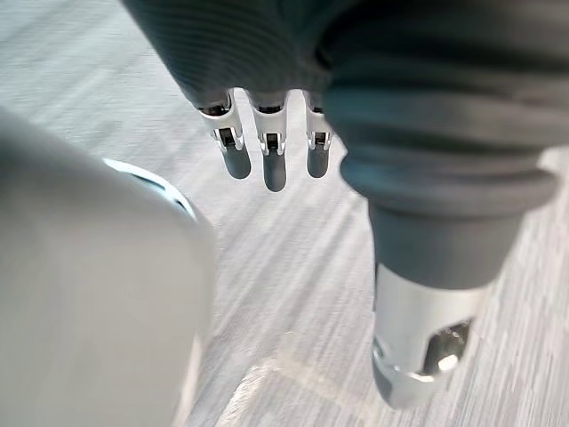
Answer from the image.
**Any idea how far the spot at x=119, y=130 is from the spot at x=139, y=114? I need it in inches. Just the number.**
1.7

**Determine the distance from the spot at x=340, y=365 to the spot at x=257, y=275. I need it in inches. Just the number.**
11.8

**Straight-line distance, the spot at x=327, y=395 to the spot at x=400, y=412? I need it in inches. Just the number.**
10.3

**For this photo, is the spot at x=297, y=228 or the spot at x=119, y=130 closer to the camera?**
spot at x=119, y=130

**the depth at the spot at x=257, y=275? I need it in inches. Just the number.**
21.5

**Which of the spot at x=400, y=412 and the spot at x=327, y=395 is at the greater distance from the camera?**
spot at x=400, y=412

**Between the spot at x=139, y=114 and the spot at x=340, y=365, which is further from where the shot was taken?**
spot at x=340, y=365

